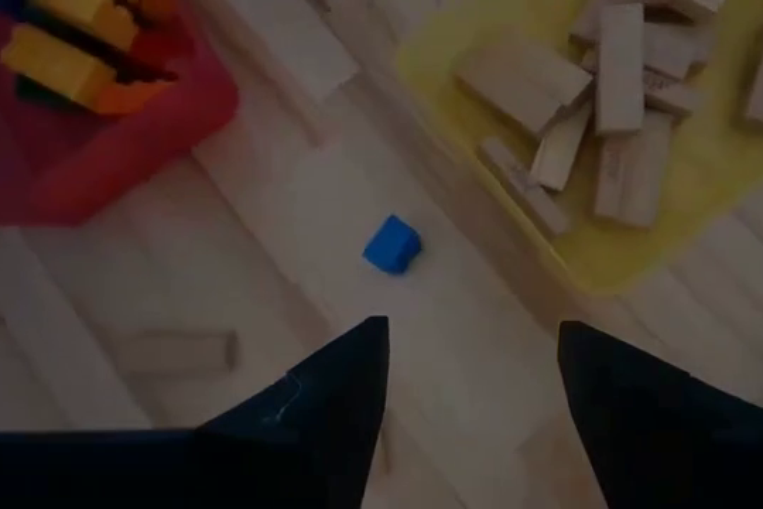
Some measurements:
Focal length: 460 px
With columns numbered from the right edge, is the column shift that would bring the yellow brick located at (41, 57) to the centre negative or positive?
negative
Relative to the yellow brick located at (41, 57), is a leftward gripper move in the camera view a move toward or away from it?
toward
